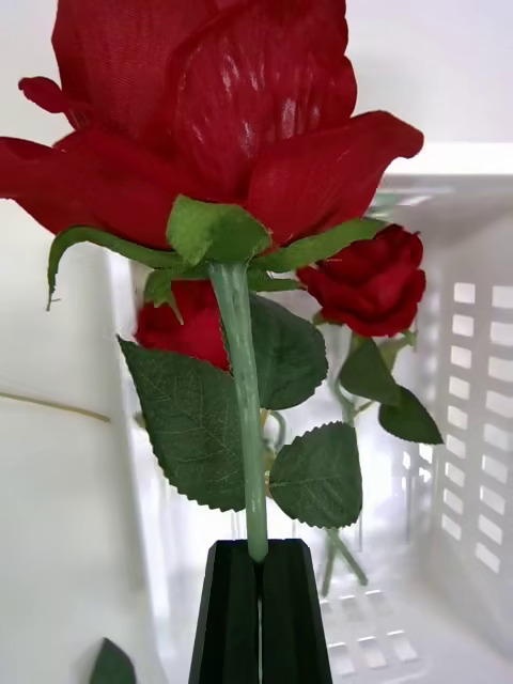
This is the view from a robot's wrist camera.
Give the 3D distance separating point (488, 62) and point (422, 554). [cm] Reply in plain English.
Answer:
I get 41.2 centimetres.
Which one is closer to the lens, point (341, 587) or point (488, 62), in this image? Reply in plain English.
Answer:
I'd say point (488, 62).
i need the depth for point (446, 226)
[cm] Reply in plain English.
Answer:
31.6 centimetres from the camera.
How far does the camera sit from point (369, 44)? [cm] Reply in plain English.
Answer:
Point (369, 44) sits about 29.9 centimetres away.
